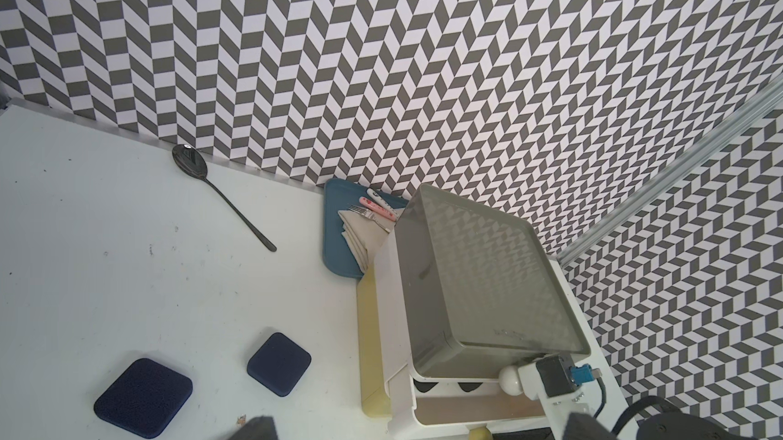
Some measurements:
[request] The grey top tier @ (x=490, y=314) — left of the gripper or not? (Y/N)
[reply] N.
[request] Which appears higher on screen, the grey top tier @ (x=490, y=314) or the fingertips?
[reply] In the 2D image, the grey top tier @ (x=490, y=314) appears higher than the fingertips.
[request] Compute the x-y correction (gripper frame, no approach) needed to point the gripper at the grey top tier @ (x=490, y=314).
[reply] It's 8.7 cm right and 11.0 cm down.
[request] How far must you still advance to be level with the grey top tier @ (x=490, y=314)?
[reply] Close to 19.2 cm.
